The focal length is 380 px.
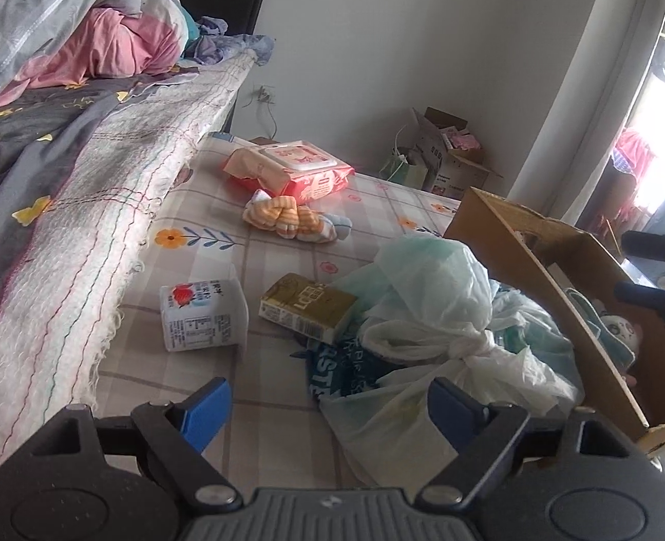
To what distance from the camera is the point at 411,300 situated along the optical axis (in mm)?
295

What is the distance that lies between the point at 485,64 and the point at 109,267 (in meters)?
2.26

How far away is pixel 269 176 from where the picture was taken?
0.51 metres

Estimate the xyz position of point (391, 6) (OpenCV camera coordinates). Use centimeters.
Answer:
(30.7, -138.3, 163.9)

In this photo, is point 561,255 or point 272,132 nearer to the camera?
point 561,255

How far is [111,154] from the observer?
0.44 meters

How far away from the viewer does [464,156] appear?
1806 mm

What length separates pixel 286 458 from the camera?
0.24m

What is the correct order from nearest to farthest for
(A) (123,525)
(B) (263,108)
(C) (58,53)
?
(A) (123,525) → (C) (58,53) → (B) (263,108)

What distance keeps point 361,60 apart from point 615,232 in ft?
7.03

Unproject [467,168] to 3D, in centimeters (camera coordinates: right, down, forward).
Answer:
(69.5, -53.4, 184.8)

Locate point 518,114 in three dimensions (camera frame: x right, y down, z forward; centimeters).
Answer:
(94.6, -80.8, 167.9)

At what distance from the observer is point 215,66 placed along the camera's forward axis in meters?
1.12

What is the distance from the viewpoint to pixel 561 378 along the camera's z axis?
0.826ft

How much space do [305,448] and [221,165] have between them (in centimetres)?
45.3

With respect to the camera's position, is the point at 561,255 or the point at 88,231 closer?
the point at 88,231

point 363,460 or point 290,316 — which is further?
point 290,316

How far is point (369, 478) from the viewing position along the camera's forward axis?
9.48 inches

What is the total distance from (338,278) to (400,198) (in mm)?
323

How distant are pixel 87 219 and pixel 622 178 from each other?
243.7 cm

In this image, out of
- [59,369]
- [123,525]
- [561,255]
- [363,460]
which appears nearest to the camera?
[123,525]

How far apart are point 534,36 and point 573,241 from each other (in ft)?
5.39

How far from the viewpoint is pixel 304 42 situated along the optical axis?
172.6 centimetres
